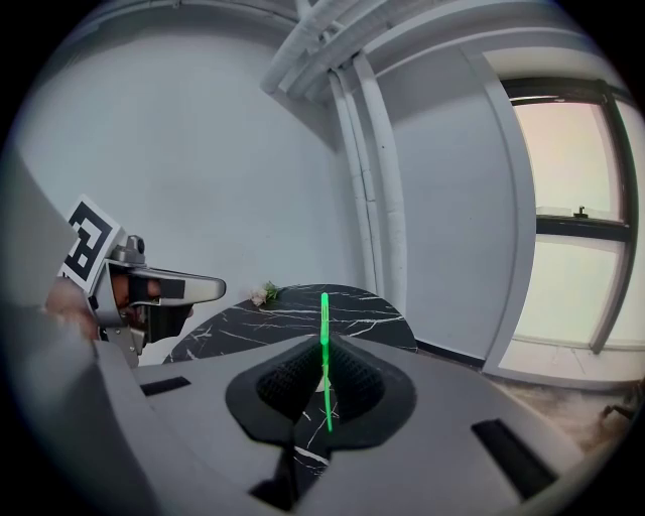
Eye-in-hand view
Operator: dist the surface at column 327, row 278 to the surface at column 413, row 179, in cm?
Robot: 87.4cm.
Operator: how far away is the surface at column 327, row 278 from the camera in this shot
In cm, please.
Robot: 114.2cm.
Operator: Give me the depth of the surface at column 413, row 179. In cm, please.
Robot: 74.6cm.
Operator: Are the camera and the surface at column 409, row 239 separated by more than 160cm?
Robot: No.
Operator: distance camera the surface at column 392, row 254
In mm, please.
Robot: 746mm.
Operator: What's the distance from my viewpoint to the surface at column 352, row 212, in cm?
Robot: 115.0cm.
